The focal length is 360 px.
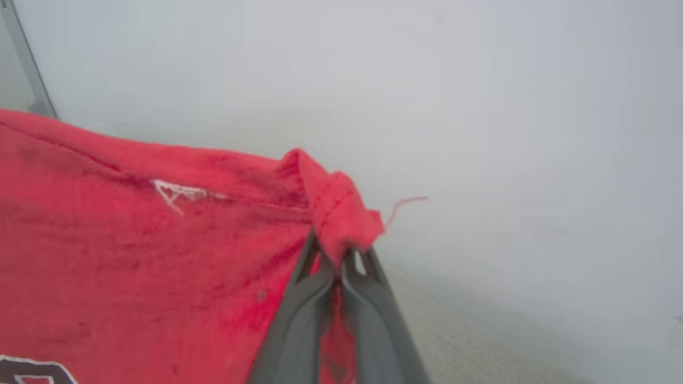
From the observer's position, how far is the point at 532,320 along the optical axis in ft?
1.868

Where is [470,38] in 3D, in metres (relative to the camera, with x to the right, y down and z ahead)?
(0.152, -0.182, 0.425)

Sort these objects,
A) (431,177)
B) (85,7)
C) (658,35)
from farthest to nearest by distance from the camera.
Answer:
(85,7)
(431,177)
(658,35)

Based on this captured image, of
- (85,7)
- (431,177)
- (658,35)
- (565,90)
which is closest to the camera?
(658,35)

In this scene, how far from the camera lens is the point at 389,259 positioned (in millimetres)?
646

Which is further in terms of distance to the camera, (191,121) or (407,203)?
(191,121)

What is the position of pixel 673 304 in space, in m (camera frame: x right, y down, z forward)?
(0.447, 0.152, 0.457)

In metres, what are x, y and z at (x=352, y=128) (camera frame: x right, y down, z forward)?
(0.016, -0.099, 0.553)

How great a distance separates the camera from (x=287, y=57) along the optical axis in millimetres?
544

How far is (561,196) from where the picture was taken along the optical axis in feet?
1.515

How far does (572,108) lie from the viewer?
411 millimetres

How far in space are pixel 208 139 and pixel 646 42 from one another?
26.82 inches

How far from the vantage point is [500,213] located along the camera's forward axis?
509 millimetres

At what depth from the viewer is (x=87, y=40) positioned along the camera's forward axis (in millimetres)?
734

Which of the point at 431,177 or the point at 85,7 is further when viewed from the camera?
the point at 85,7

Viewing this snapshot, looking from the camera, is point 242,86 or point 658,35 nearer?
point 658,35

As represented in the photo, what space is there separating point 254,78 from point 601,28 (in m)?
0.470

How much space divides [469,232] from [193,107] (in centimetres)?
55.7

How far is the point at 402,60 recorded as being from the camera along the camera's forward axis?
1.550ft

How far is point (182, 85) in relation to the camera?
0.671 metres

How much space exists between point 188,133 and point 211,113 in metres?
0.096

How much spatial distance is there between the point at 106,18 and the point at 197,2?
0.253 metres

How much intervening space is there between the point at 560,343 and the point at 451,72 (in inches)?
18.61
